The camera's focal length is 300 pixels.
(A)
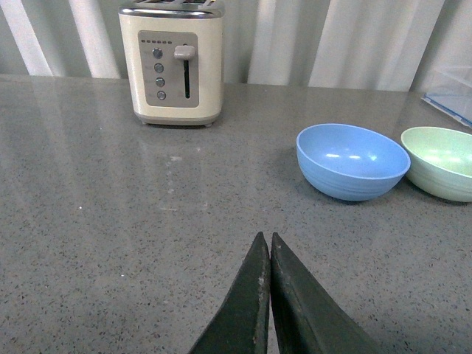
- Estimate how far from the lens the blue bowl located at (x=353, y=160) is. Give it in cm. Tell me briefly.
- About 40.9 centimetres from the camera.
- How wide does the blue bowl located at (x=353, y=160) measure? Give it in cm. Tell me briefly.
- 11.8 centimetres, roughly.
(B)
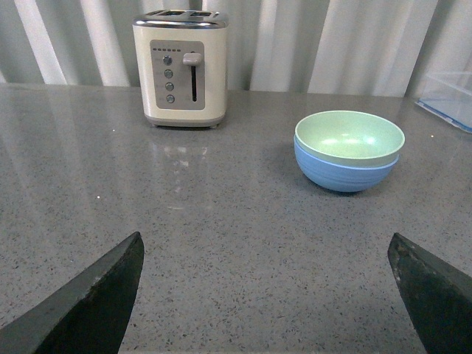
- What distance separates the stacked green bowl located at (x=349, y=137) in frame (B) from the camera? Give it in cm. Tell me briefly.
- Maybe 44.3 centimetres.
